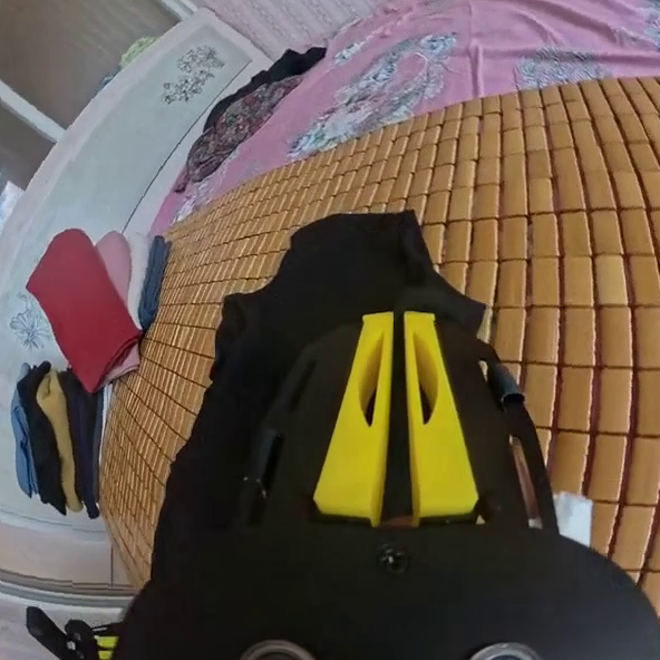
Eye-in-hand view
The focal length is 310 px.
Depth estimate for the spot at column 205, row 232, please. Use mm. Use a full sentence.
In this image, the depth of the spot at column 205, row 232 is roughly 668 mm.
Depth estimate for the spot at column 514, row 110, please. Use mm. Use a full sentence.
The camera sees the spot at column 514, row 110 at a depth of 246 mm.
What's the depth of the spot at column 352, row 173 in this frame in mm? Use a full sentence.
From the look of it, the spot at column 352, row 173 is 383 mm from the camera.
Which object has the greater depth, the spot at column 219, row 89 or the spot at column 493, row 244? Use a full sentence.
Of the spot at column 219, row 89 and the spot at column 493, row 244, the one sitting further away is the spot at column 219, row 89.
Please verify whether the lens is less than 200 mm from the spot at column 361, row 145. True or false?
false
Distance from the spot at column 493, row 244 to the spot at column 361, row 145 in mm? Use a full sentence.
The actual distance between the spot at column 361, row 145 and the spot at column 493, row 244 is close to 283 mm.
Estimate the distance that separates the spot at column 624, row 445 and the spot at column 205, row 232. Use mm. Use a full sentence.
Taking depth into account, the spot at column 624, row 445 and the spot at column 205, row 232 are 764 mm apart.
